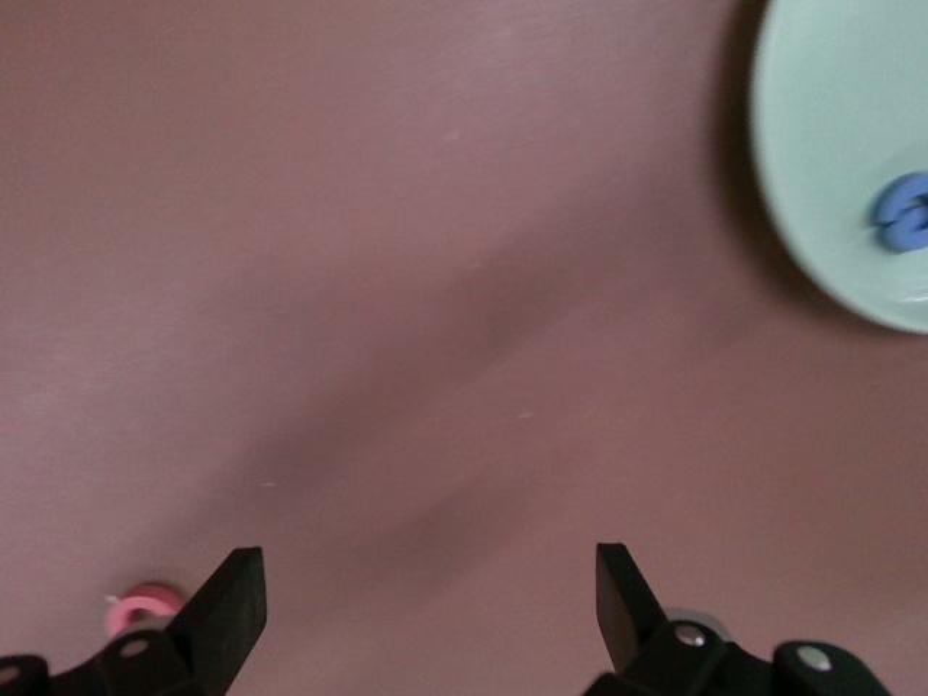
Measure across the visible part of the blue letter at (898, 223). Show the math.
Actual size ≈ 3.1 cm
Edges: (898, 179), (898, 253)
Size in the image = 253 − 179 = 74 px
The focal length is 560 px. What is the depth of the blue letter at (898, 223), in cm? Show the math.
Distance from the camera = focal length × actual size ÷ size in the image = 560 × 3.1 ÷ 74 = 23.5 cm
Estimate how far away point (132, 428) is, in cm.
24.8
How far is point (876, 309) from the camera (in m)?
0.232
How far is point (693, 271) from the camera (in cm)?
24.3
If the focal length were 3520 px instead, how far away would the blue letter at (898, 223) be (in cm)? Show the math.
Distance from the camera = focal length × actual size ÷ size in the image = 3520 × 3.1 ÷ 74 = 147.5 cm
